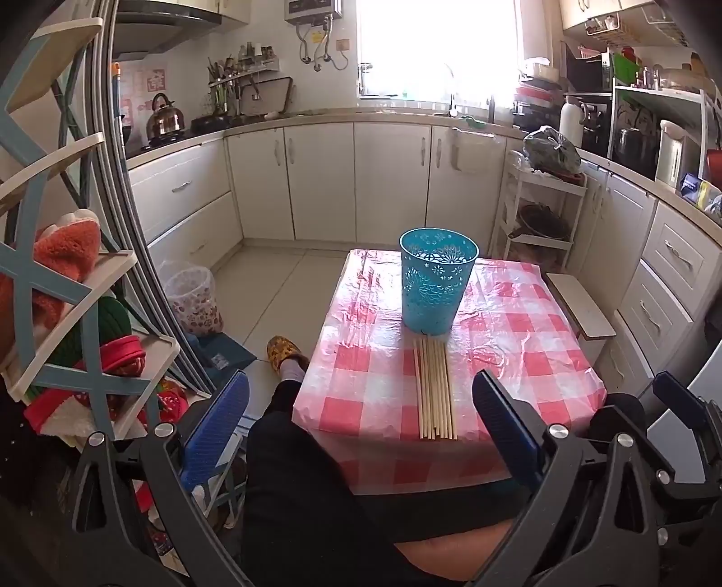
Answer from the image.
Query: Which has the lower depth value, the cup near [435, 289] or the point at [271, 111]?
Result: Looking at the cup near [435, 289] and the point at [271, 111], what sits nearer the lens is the cup near [435, 289].
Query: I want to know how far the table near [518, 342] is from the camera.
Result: Along the camera's viewing axis, the table near [518, 342] is 0.465m out.
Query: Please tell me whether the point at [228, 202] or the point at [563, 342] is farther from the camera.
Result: Of the point at [228, 202] and the point at [563, 342], the one sitting further away is the point at [228, 202].
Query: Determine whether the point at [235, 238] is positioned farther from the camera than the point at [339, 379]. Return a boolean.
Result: true
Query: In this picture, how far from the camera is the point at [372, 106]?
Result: The distance from the camera to the point at [372, 106] is 1.532m.
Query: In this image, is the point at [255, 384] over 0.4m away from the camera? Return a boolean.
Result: true
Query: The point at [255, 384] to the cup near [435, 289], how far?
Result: A straight line from the point at [255, 384] to the cup near [435, 289] would be 0.761m long.
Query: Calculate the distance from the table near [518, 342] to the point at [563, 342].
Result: The distance separating the table near [518, 342] and the point at [563, 342] is roughly 0.109m.
